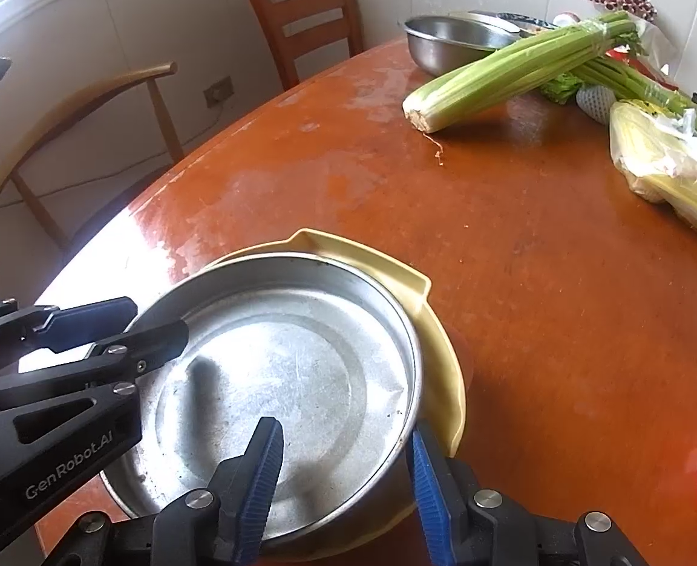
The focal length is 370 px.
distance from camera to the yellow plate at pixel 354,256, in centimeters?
Depth: 17.0 centimeters.

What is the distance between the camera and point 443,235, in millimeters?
Looks like 247 millimeters.

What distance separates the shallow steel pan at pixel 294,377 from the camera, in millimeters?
About 145 millimeters from the camera.

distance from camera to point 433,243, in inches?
It's about 9.6 inches away.

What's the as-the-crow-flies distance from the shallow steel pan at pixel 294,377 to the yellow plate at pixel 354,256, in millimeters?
Roughly 60 millimeters in a straight line.

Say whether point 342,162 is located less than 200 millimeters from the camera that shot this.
No

